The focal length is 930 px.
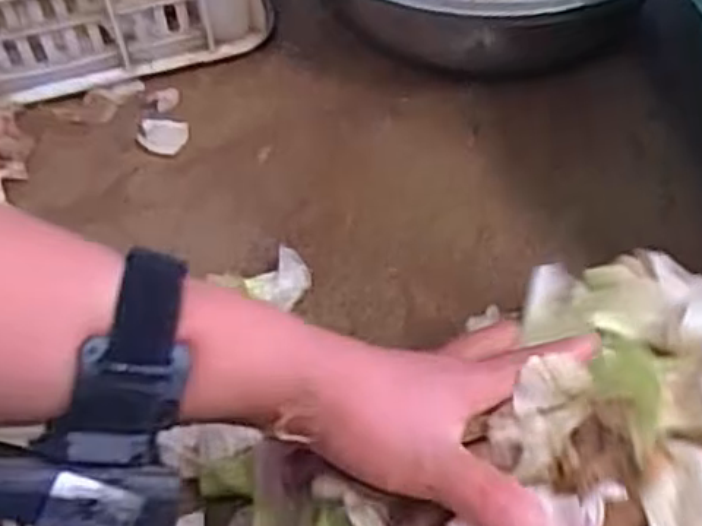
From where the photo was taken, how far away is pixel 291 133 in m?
0.76

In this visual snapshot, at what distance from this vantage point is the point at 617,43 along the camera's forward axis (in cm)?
77.0

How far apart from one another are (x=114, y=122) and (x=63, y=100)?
56mm

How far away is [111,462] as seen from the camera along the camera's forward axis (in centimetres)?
36.1

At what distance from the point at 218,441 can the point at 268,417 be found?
0.22 meters

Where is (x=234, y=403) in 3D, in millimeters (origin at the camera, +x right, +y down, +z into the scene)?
(-41, 51, 358)

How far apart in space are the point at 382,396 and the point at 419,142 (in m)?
0.40

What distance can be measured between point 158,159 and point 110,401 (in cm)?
44.0

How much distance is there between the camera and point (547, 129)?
2.373 feet

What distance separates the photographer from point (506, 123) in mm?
729

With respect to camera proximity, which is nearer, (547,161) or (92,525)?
(92,525)

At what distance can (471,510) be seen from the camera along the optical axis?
35.1cm

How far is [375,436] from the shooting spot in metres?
0.36

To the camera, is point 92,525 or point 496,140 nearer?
point 92,525

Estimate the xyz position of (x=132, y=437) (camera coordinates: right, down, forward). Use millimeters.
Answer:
(-77, 62, 360)

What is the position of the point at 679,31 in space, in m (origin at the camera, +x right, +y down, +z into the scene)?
(0.277, -0.196, 0.748)

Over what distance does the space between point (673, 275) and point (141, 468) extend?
0.30 m

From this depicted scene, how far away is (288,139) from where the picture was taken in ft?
2.50

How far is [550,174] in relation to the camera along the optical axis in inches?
27.99

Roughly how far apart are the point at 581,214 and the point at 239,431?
11.76 inches
